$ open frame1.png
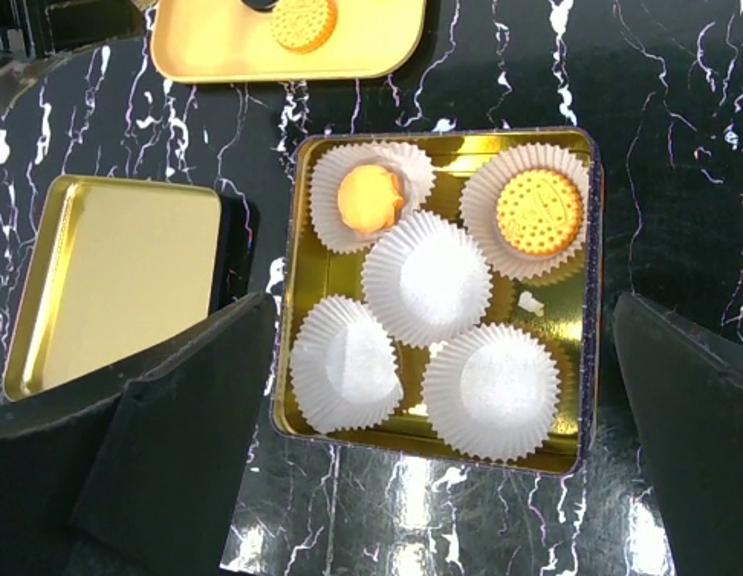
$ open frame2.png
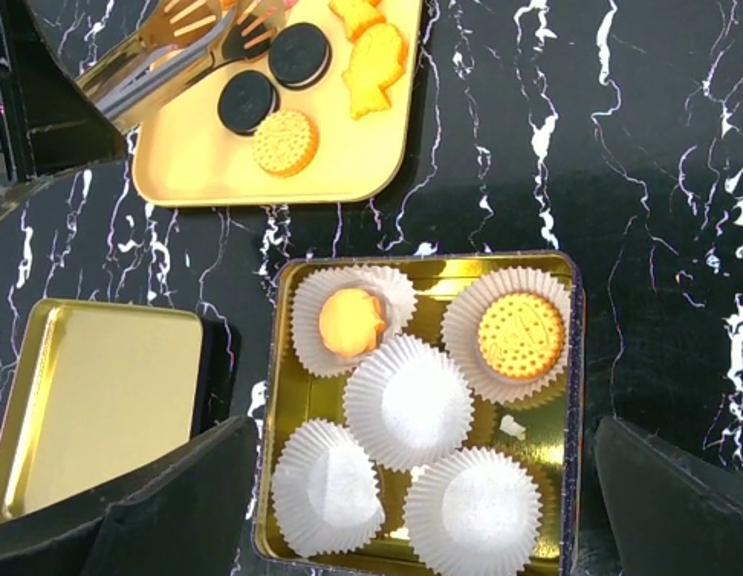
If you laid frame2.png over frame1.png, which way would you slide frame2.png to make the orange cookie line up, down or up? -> up
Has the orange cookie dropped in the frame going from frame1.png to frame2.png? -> yes
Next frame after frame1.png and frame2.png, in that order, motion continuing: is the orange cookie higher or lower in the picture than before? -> lower
